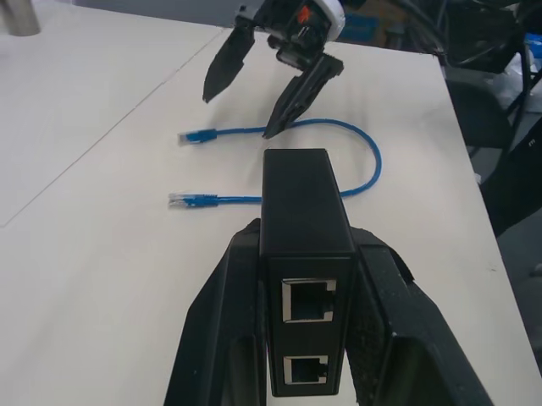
<question>So how far away from us is the spot at pixel [225, 190] in this picture? Use cm. Format: JSON</question>
<answer>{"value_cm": 29.6}</answer>
<question>depth of the spot at pixel [203, 305]
Use cm. Format: JSON</question>
<answer>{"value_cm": 6.4}</answer>
<question>The spot at pixel [330, 181] nearer to the lens than the spot at pixel [517, 334]? Format: JSON</question>
<answer>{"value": true}</answer>
